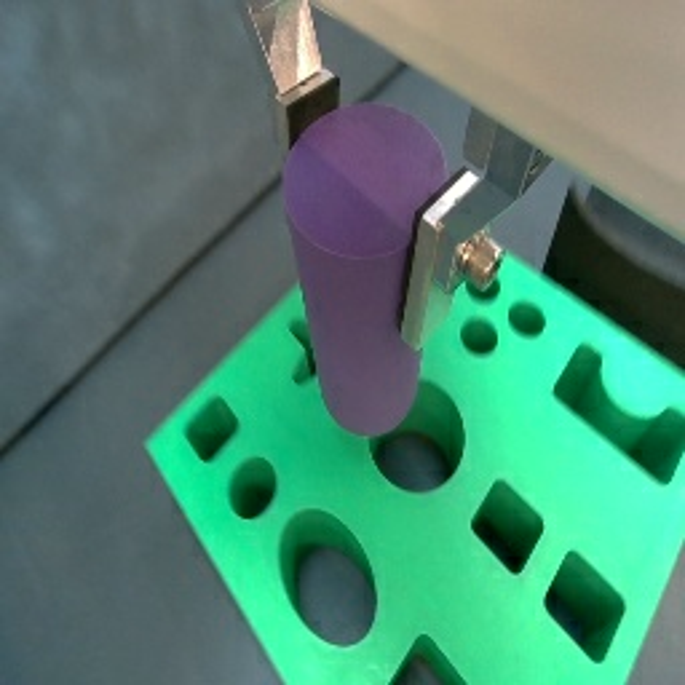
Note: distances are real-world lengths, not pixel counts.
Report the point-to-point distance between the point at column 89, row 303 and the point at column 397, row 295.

Approx. 29.7cm

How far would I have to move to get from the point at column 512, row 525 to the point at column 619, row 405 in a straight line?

Approx. 7.6cm

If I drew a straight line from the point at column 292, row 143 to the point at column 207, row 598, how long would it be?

Approx. 20.6cm

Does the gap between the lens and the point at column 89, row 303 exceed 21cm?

Yes

